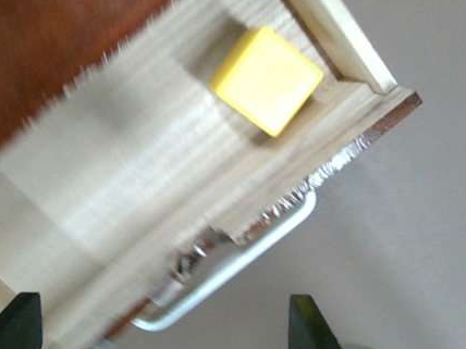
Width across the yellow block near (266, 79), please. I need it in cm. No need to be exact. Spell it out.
Six centimetres.
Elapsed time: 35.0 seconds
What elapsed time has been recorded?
35.0 seconds
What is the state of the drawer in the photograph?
Open
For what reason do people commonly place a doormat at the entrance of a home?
A doormat allows people to wipe dirt and moisture from their shoes before entering.
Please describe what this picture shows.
The picture shows a tilted view of an open wooden drawer with a light-coloured handle and a yellow block inside, above a plain grey surface, with dark gripper fingers at the lower edge.
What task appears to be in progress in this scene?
A robot or hand-held gripper appears to be placing a block in a drawer or retrieving it.
